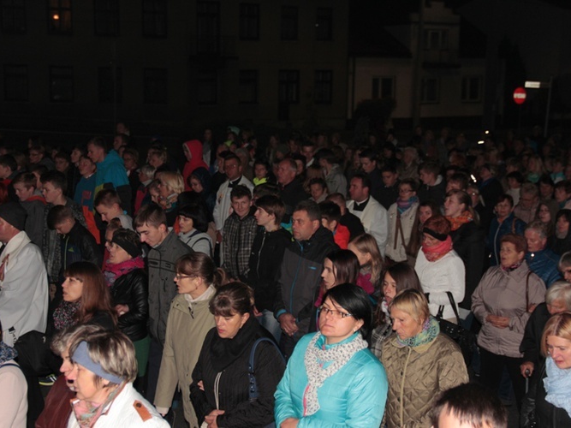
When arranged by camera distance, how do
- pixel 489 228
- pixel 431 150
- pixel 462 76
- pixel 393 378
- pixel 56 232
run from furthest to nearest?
1. pixel 462 76
2. pixel 431 150
3. pixel 489 228
4. pixel 56 232
5. pixel 393 378

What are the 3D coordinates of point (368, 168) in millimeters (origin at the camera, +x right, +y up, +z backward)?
(1379, 761, -11552)

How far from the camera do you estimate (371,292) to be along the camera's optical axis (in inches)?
255

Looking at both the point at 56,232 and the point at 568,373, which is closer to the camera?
the point at 568,373

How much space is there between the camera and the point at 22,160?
11766 millimetres

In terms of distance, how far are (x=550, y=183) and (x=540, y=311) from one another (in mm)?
5660

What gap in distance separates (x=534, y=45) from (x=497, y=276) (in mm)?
49591

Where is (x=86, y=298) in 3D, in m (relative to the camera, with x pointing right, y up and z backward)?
(-1.50, -0.64, -5.21)

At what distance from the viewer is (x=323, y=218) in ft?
24.6

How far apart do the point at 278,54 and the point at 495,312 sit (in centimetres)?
3419

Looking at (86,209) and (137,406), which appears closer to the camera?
(137,406)

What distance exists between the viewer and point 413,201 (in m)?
9.33

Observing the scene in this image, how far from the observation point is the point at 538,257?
24.3 ft

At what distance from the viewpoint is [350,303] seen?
4.15 m

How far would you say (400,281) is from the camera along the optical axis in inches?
209

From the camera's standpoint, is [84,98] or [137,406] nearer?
[137,406]

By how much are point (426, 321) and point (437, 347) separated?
0.59ft

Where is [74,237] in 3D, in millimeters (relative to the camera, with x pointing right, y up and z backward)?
(-2205, -247, -7239)

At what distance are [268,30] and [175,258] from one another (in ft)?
111

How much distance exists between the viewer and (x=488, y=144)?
16.7 meters

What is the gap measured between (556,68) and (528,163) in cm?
4170

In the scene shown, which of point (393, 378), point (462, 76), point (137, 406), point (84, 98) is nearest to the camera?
point (137, 406)

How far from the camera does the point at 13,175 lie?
1106cm
